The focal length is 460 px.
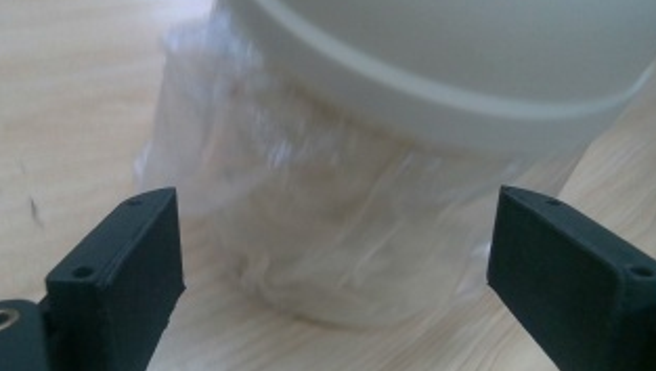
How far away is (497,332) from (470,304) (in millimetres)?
17

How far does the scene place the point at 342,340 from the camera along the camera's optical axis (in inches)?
8.07

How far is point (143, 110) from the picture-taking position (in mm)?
265

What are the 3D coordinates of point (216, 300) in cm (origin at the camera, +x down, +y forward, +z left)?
(5.2, 20.2, 5.0)

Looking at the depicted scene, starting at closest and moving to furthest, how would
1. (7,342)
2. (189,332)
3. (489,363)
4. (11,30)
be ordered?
(7,342) → (189,332) → (489,363) → (11,30)

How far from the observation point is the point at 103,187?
0.22 m

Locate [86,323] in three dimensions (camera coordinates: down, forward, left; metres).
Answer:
(0.020, 0.064, 0.035)

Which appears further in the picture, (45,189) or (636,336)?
(45,189)

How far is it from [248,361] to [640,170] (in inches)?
12.24

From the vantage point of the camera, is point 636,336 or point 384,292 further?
point 384,292

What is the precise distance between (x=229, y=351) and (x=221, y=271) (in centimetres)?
3.8

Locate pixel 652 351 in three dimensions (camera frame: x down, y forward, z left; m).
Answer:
(0.023, 0.067, -0.046)

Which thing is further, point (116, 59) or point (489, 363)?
point (116, 59)

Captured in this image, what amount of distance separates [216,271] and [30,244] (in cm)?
8.5

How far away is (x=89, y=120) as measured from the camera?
0.25 meters

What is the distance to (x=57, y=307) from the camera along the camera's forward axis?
0.06 m

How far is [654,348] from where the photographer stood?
0.07m

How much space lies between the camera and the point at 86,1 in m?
0.32

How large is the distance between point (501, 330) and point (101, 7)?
33.5 centimetres

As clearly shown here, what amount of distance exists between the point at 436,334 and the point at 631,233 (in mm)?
165

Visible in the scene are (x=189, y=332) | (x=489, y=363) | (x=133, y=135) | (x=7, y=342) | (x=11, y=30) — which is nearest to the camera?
(x=7, y=342)

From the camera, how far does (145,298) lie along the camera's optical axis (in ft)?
0.26

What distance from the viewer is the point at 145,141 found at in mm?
250
